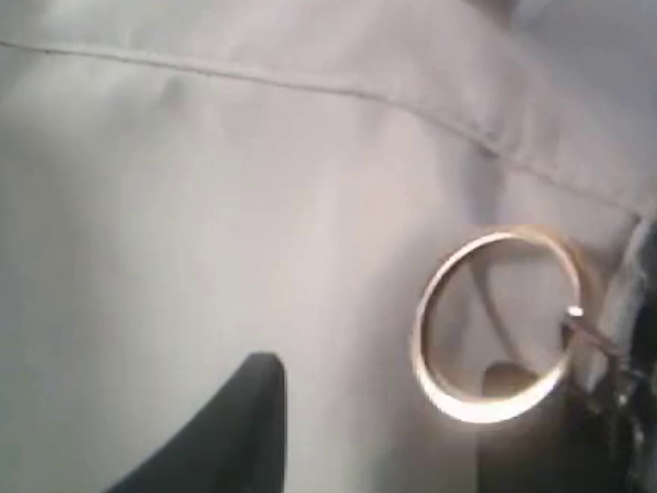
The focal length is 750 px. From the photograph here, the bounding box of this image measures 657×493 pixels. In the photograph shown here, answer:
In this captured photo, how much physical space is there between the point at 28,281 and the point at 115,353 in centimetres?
3.9

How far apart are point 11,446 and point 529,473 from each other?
0.187 meters

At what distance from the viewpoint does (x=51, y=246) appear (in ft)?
0.743

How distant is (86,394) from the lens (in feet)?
0.719

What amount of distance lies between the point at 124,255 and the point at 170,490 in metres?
0.140

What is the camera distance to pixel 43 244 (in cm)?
22.8

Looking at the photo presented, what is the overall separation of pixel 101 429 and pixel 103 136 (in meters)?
0.081

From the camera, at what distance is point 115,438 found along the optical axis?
0.700ft

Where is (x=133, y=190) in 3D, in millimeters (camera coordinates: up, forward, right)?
(16, 212, -53)

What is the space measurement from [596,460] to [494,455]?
22mm

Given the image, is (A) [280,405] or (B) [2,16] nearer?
(A) [280,405]

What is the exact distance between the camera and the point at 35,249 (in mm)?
229

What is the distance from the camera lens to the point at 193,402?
19.9cm

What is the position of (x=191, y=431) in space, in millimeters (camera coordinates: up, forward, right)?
(-22, 93, -16)

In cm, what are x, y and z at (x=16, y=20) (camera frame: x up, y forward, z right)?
(6.9, 23.5, -9.4)

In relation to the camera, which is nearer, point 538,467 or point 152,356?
point 538,467

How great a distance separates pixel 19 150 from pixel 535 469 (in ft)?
0.628

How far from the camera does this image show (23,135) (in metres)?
0.229

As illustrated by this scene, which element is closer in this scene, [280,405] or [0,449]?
[280,405]

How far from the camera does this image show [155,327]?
20.6 centimetres

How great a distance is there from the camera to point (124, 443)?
211 mm
